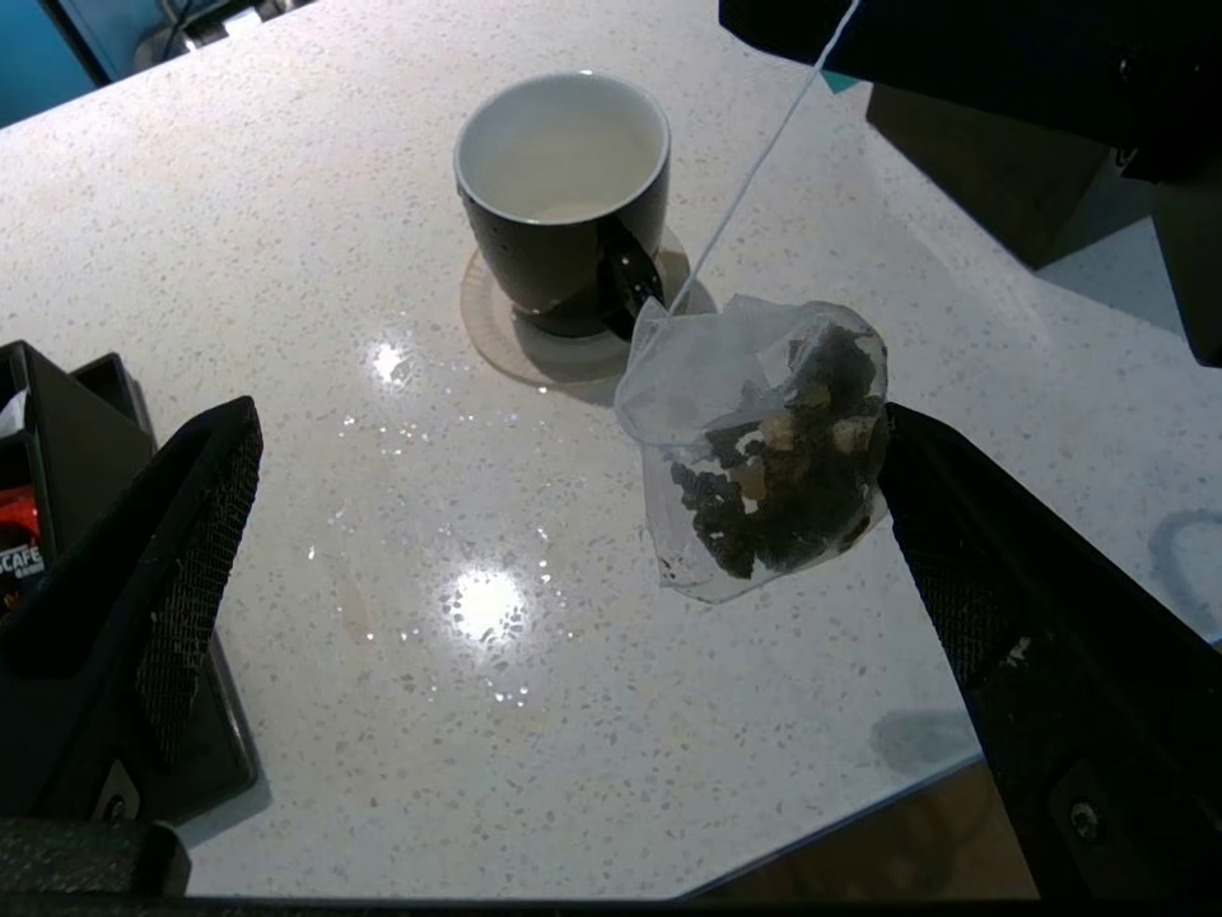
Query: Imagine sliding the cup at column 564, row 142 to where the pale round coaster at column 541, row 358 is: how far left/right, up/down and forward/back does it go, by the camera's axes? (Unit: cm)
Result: Left: 0.8 centimeters, down: 9.0 centimeters, forward: 4.6 centimeters.
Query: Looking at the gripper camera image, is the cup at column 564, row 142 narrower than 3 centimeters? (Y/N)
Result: N.
